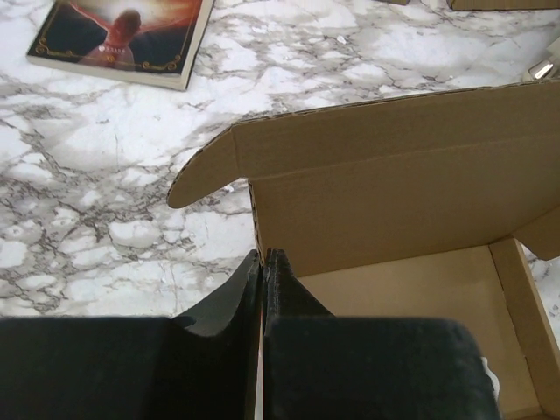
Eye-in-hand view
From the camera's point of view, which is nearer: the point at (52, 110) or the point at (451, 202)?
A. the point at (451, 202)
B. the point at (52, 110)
A. the point at (451, 202)

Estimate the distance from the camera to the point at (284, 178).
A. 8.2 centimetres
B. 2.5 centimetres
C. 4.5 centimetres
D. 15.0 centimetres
D. 15.0 centimetres

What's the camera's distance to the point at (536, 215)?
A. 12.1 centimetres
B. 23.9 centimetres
B. 23.9 centimetres

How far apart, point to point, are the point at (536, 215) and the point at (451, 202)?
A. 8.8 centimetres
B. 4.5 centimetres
A. 8.8 centimetres

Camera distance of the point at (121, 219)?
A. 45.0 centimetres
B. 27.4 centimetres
B. 27.4 centimetres

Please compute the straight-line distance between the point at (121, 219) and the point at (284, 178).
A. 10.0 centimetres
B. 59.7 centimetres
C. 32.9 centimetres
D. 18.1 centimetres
D. 18.1 centimetres

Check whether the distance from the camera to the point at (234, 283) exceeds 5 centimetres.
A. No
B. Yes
B. Yes

